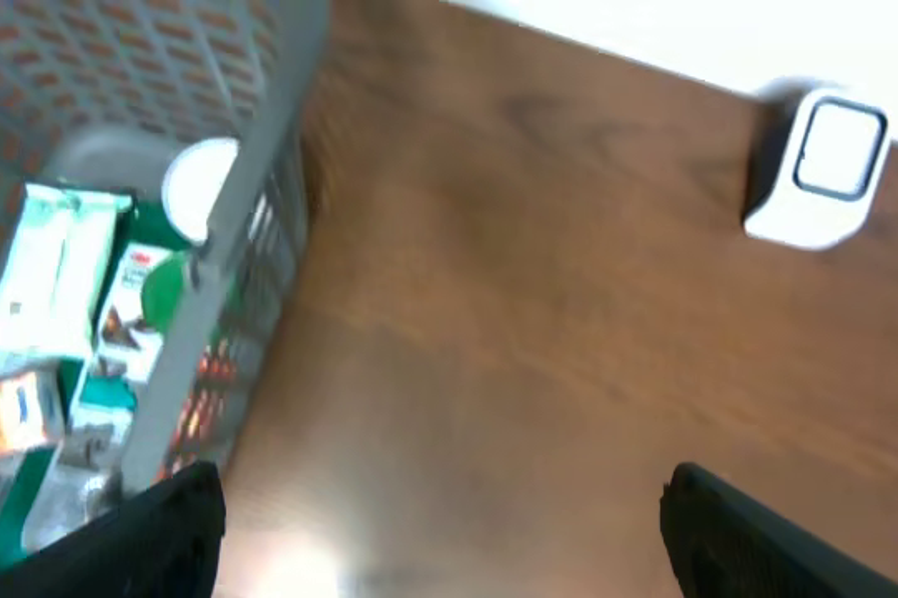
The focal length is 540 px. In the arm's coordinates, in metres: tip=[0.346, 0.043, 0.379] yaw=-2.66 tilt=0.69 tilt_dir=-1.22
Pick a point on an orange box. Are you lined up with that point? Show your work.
Orange box: pixel (0, 421)
Spot straight below the gripper: (394, 437)
Error right in the image: about -0.283 m
Error up in the image: about 0.011 m
Image right, in the arm's axes = (cos(yaw), sin(yaw)) = (cos(-2.66), sin(-2.66)) = (-0.886, -0.463)
Image up, in the arm's axes = (-sin(yaw), cos(yaw)) = (0.463, -0.886)
Move = error right * image right + error up * image up = -0.283 * (-0.886, -0.463) + 0.011 * (0.463, -0.886) = (0.256, 0.121) m
Goal = tip + move = (0.346, 0.043) + (0.256, 0.121) = (0.602, 0.164) m
Length of the move = sqrt(0.256^2 + 0.121^2) = 0.283 m
Lined up (within 0.02 m)? 0.283 >= 0.02, so no
